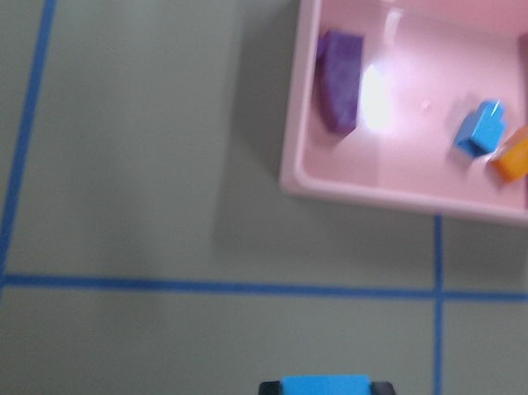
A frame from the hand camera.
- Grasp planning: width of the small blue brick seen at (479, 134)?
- 4.1cm
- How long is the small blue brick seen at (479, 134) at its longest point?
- 6.3cm
